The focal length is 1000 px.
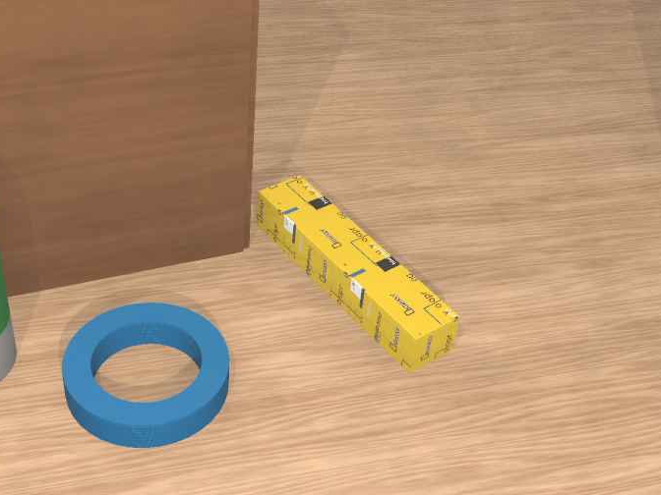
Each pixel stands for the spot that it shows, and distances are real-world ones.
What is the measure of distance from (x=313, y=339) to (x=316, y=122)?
29.1 centimetres

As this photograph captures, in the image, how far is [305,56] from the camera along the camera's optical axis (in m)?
1.07

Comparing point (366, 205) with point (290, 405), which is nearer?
point (290, 405)

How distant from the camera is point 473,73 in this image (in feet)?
3.52

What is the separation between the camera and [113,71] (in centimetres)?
67.3

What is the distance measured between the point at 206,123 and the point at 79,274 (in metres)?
0.16

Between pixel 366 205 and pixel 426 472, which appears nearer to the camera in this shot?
pixel 426 472

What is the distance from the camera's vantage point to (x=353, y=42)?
3.606 feet

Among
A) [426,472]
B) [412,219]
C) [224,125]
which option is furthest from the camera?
[412,219]

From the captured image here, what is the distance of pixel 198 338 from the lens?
0.72 m

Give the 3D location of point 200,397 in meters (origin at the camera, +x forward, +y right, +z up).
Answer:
(0.676, -0.088, -0.101)

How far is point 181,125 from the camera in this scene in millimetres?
722

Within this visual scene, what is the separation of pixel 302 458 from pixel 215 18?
0.30m

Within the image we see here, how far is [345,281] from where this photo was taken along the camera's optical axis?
76.5cm

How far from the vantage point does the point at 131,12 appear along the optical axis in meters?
0.65

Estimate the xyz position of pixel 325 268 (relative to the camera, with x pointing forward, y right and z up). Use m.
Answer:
(0.784, -0.004, -0.016)

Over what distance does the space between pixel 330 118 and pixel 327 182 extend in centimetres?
10.3
